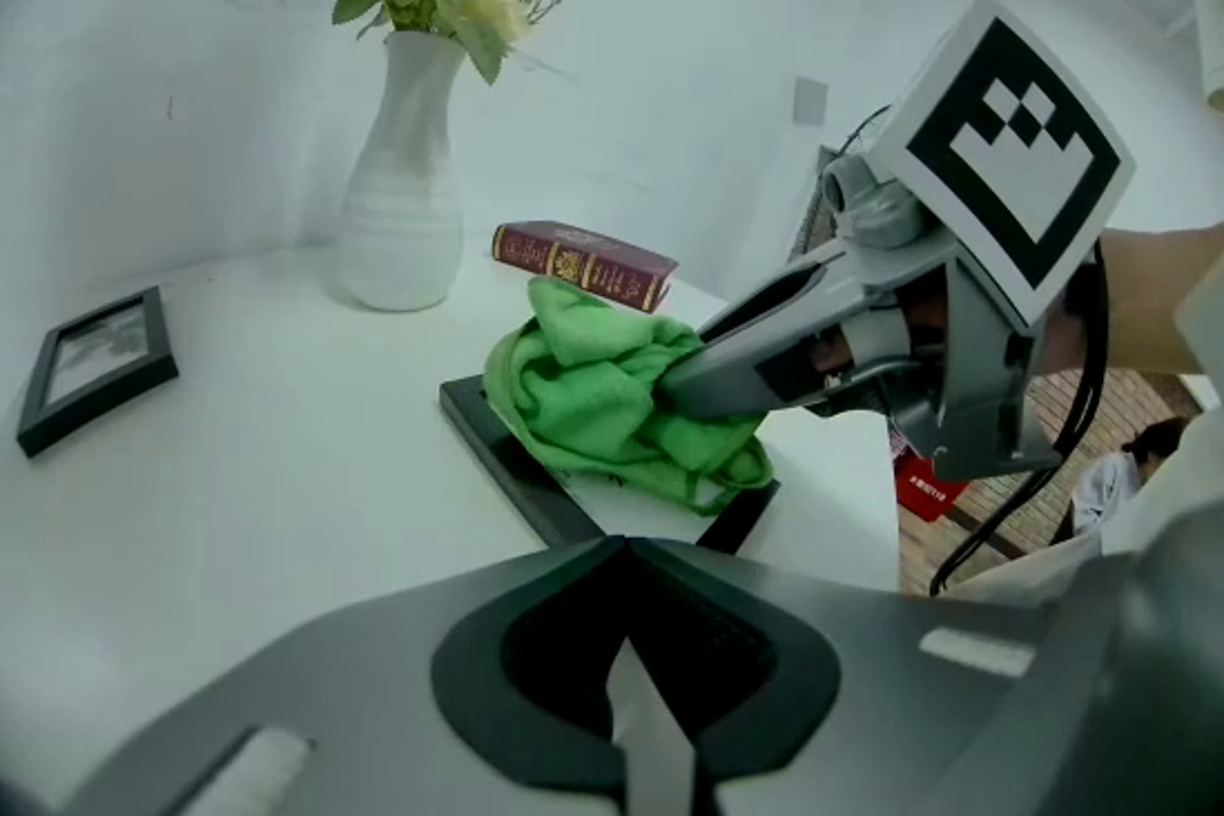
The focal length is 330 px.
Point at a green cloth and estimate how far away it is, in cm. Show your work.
Location: (574, 377)
Edge pixels: (610, 473), (664, 319)
Apparent span = √((664 − 610)² + (473 − 319)²) = 163 px
Real span ≈ 7.6 cm
Depth = focal length × real span ÷ apparent span = 330 × 7.6 ÷ 163 = 15.4 cm
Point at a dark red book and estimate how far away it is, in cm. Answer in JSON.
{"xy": [618, 270], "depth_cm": 37.3}
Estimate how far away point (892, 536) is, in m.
0.171
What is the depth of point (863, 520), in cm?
17.8
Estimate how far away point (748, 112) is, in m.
0.947
